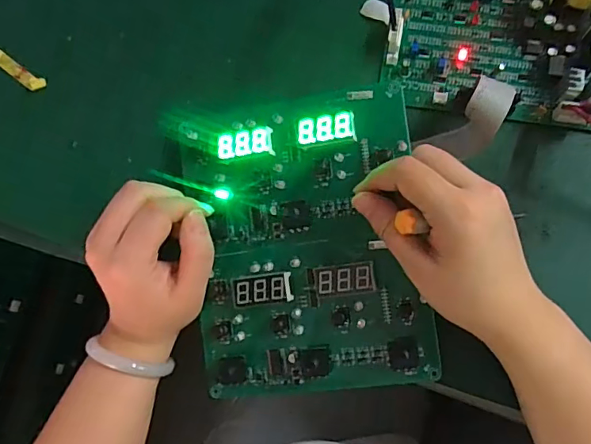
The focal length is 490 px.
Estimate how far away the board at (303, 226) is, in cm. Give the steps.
Endpoints: (301, 100), (340, 389)
True size ≈ 20.0 cm
Size in the image = √((340 − 301)² + (389 − 100)²) = 292 px
Distance = focal length × true size / size in the image = 490 × 20.0 / 292 = 33.6 cm
